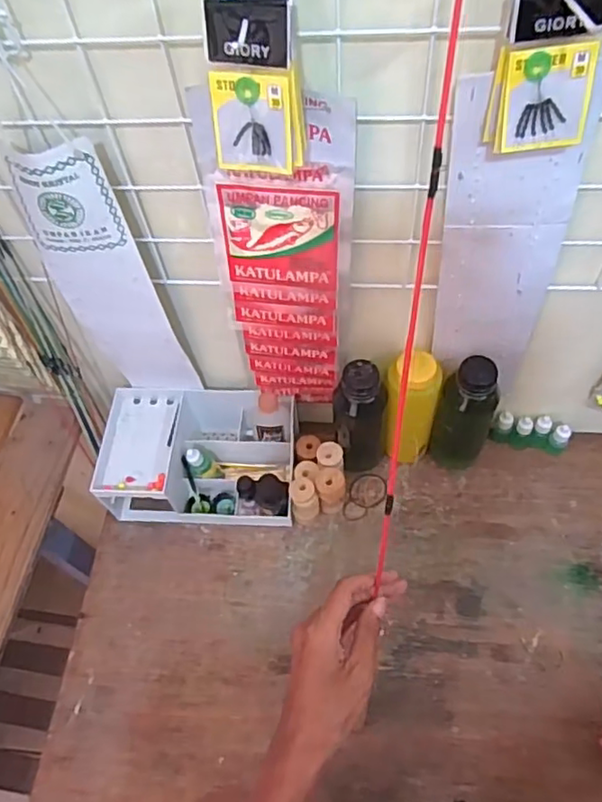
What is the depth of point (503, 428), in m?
0.77
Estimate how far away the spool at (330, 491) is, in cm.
74.0
